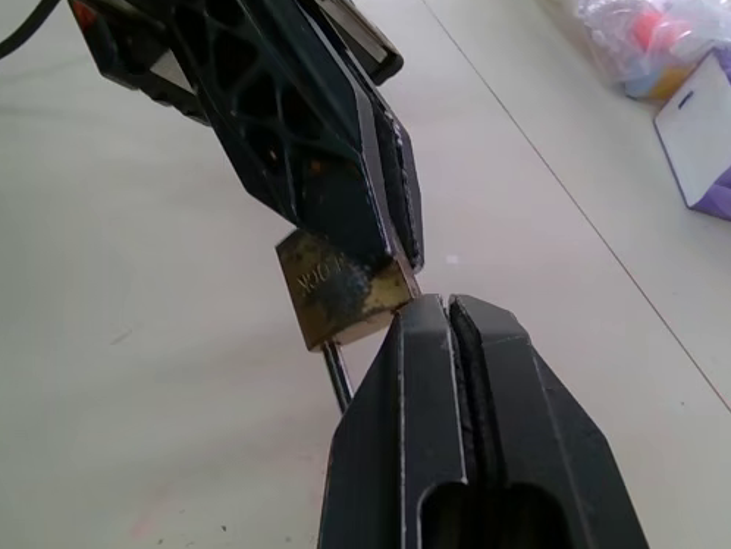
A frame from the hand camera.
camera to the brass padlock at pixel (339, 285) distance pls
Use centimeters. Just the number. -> 11.1
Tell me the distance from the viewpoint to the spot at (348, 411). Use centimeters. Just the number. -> 7.1
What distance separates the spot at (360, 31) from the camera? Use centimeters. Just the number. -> 14.8
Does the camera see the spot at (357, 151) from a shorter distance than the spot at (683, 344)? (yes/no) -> Yes
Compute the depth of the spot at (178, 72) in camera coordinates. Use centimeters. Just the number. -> 12.1
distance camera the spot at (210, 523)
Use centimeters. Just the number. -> 18.2
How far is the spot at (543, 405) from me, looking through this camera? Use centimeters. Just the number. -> 6.5
